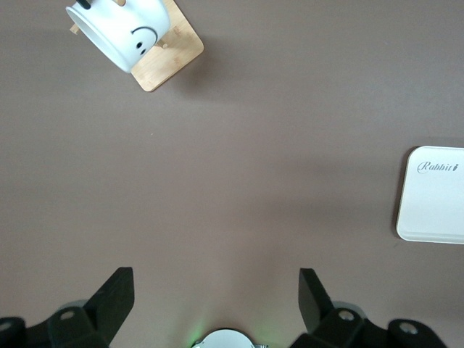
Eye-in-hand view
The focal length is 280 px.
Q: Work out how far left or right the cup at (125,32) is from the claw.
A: Left: 11.9 centimetres
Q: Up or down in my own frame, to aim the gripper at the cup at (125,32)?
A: Up
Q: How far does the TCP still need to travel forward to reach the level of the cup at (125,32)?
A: 18.4 centimetres
